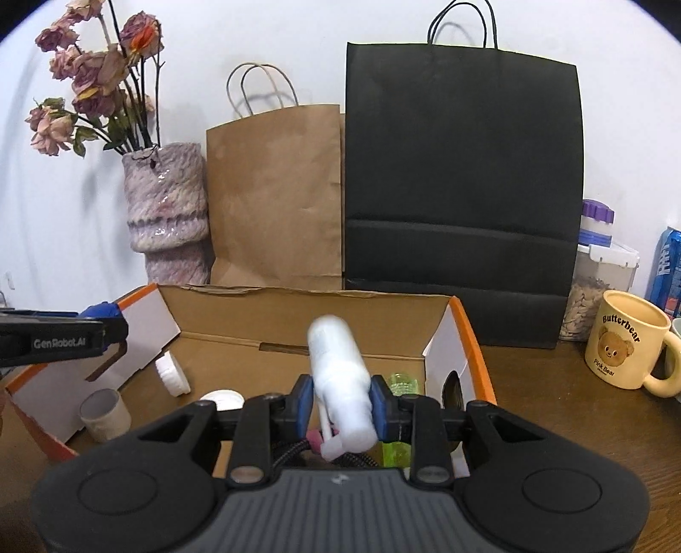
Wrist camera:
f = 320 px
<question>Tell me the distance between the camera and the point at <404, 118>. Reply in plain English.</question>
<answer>I'd estimate 10.4 in.</answer>
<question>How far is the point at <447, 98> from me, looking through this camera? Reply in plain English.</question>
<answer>Close to 9.7 in.</answer>
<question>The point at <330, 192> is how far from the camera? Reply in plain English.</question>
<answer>14.1 in or so.</answer>
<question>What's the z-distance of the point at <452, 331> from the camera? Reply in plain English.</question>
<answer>Roughly 9.5 in.</answer>
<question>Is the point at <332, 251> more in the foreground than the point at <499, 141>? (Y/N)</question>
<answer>N</answer>
